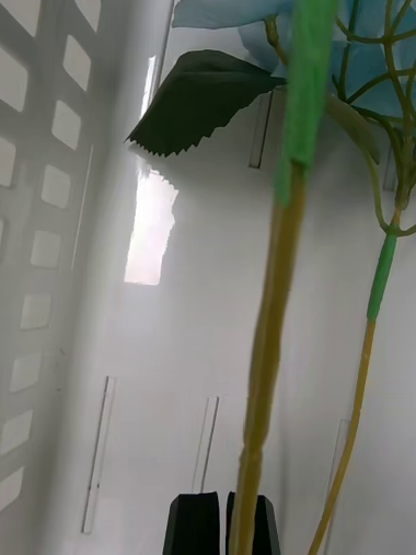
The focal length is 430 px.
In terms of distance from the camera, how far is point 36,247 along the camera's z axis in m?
0.177

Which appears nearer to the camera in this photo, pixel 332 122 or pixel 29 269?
pixel 29 269

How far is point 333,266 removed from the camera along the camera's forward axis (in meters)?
0.197

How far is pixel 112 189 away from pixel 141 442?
121mm

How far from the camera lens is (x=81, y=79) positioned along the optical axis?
0.622ft

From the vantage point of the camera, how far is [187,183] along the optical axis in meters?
0.204

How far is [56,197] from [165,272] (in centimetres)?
5.7

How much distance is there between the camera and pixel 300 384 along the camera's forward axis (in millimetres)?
197

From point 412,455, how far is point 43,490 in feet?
0.572

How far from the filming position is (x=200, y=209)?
20.3 centimetres

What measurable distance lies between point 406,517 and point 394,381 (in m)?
0.064

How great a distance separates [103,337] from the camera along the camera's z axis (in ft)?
0.676

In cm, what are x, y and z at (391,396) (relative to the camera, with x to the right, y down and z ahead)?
(8.5, 5.5, 19.3)

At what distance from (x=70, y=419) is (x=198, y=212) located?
0.382 feet

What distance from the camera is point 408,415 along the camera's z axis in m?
0.192

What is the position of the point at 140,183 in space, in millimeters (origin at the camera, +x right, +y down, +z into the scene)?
(-32, -44, 206)

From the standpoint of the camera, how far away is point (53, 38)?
0.167 m

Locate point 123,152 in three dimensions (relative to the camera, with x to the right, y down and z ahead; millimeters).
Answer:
(-40, -59, 207)

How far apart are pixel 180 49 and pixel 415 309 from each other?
0.536 feet

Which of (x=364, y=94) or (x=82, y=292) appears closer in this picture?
(x=364, y=94)
